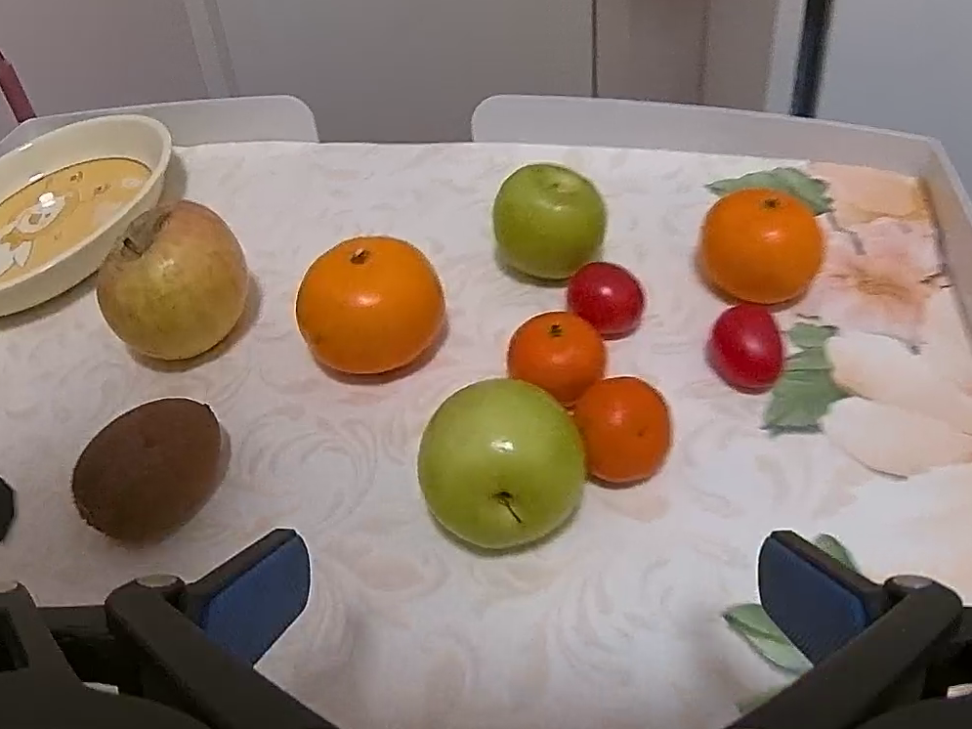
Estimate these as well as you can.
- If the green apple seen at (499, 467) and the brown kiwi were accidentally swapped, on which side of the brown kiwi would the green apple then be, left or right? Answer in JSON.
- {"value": "left"}
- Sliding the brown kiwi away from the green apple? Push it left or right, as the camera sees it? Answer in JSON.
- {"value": "left"}
